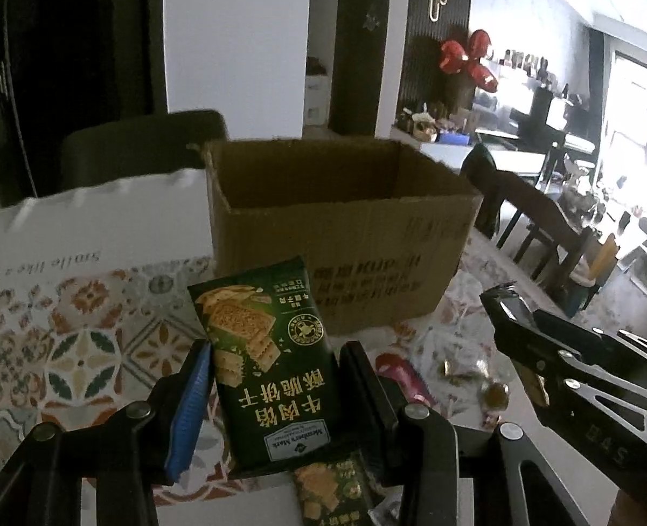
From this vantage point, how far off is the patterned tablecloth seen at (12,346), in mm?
It's about 235 mm away.
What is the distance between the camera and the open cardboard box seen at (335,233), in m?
About 0.238 m from the camera.
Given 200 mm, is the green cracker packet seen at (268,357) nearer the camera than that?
yes
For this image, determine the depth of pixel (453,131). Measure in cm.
Maybe 232.6 cm.
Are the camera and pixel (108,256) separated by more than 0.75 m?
no
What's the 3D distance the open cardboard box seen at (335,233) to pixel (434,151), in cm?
Roughly 236.2 cm.
